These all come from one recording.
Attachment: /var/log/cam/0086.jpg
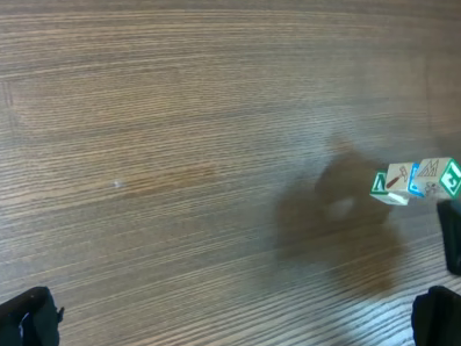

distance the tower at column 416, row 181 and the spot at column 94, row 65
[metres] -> 0.309 m
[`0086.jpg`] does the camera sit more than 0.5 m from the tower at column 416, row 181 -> No
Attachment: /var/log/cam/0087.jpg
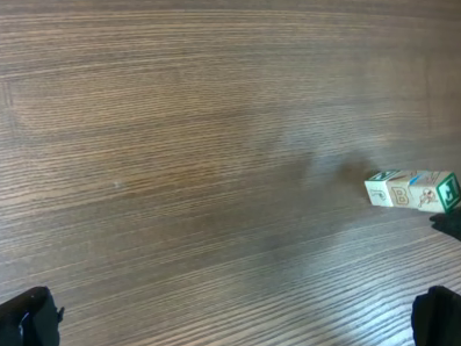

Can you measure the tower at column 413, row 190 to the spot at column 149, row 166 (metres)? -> 0.249 m
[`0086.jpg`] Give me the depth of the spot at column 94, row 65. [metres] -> 0.310 m
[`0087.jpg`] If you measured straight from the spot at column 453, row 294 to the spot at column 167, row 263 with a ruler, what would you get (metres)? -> 0.273 m
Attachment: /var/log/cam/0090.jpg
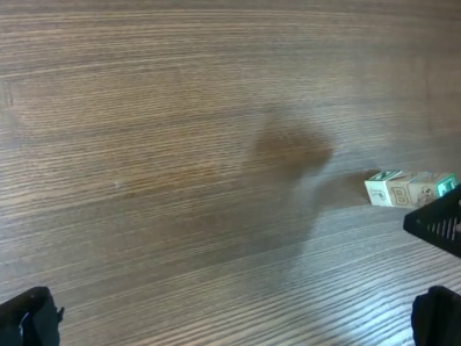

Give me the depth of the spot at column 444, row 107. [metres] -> 0.461 m
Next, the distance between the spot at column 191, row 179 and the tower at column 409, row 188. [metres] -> 0.210 m
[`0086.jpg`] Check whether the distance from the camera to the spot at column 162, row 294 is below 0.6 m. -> Yes
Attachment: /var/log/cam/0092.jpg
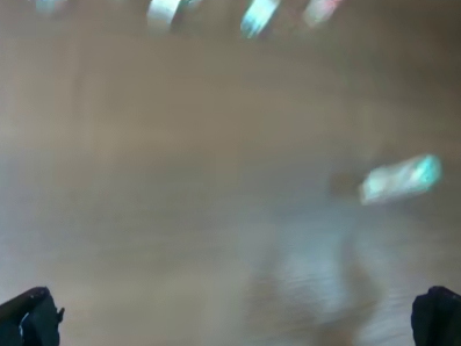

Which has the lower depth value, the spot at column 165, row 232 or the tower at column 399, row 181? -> The spot at column 165, row 232
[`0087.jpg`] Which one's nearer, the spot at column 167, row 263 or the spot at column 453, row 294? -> The spot at column 453, row 294
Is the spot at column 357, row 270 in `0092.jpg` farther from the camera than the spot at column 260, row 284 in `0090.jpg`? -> Yes
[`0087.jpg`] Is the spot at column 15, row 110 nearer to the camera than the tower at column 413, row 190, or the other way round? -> The spot at column 15, row 110
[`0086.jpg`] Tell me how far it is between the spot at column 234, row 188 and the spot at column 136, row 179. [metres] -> 0.090 m
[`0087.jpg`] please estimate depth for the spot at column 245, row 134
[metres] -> 0.360 m
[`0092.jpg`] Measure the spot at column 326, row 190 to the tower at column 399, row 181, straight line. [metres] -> 0.090 m
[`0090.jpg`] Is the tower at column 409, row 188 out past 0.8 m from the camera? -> No
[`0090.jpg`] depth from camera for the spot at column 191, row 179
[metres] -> 0.339 m
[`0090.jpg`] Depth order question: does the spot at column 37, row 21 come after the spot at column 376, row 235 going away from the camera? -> No
